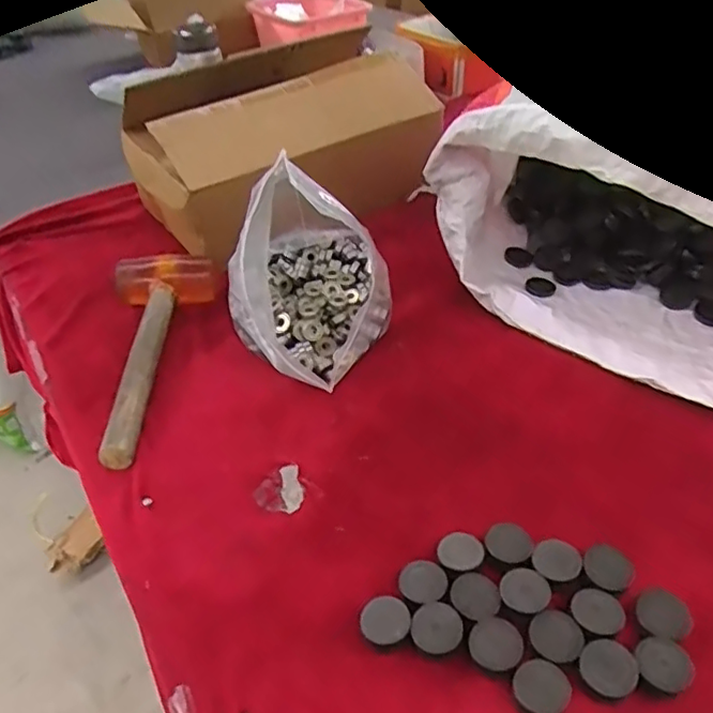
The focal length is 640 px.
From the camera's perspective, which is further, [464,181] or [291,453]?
[464,181]

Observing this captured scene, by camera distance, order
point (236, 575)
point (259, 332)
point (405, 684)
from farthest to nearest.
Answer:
1. point (259, 332)
2. point (236, 575)
3. point (405, 684)

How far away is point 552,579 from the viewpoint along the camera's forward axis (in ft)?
1.44

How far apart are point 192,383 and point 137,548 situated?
17.7 cm

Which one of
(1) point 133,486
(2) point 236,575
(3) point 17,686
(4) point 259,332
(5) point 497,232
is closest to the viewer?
(2) point 236,575

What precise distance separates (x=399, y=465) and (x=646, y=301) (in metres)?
0.35

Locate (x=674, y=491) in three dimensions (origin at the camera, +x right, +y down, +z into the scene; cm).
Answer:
(25.1, 10.7, 50.4)

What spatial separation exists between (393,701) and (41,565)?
115.0 centimetres

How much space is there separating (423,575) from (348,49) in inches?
31.40

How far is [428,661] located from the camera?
0.41 metres

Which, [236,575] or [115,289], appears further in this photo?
[115,289]

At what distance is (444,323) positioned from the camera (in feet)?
2.17

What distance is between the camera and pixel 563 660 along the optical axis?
39.7cm

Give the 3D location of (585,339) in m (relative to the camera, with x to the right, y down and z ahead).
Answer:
(0.222, -0.016, 0.621)

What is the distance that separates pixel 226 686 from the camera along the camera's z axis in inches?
16.16

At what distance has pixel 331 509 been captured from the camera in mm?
512

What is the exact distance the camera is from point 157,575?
1.575 feet

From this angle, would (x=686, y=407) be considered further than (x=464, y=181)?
No

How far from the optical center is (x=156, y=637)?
43.7 cm

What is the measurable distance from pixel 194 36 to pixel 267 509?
32.34 inches

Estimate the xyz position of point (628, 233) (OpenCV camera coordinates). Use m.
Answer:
(0.304, -0.137, 0.714)

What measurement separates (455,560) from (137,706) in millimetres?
881

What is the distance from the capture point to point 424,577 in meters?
0.45
